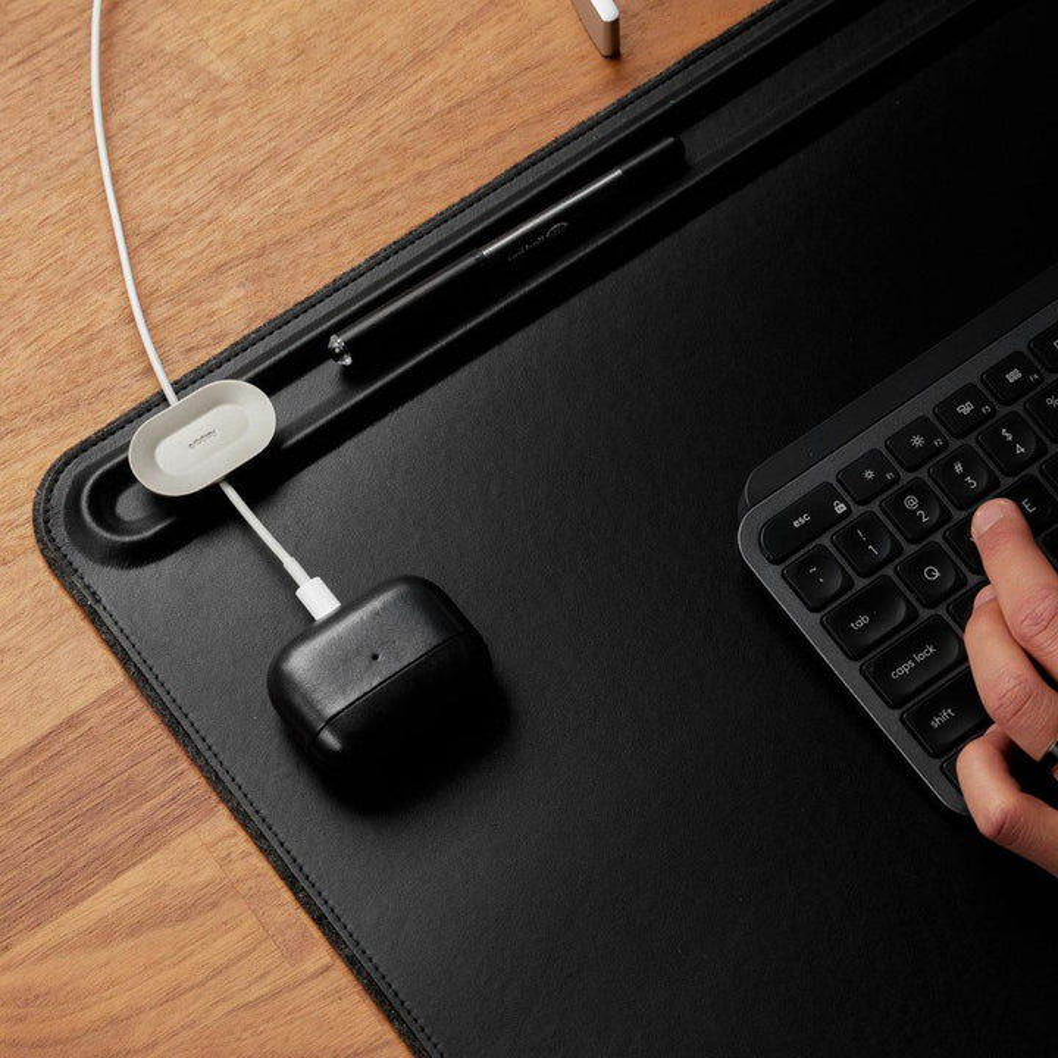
Query: Distance, the keyboard key near column 916, row 661 to the black stylus pen near column 510, row 249 (m)? Digits only.
Result: 0.196
Query: How far does the keyboard key near column 916, row 661 lie from the point of view of this shot (m)? Digits only.
Result: 0.560
Query: How far away from the viewer does the white cable clip sit (m)? Digits only.
Result: 0.601
Query: 0.3 metres: is the black airpods case farther than that from the camera? Reply YES or NO.
Result: YES
